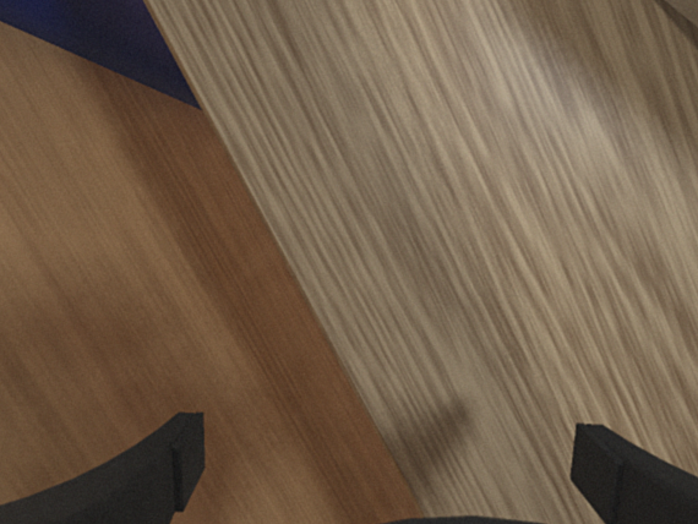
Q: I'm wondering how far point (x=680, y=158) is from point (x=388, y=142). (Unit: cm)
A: 9.1 cm
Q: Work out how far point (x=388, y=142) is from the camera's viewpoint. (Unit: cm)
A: 14.0 cm
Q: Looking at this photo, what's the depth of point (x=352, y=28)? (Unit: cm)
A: 13.3 cm
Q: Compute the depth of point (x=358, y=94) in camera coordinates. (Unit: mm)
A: 137 mm
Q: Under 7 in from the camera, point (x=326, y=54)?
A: yes
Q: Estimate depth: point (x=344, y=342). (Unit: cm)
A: 15.3 cm
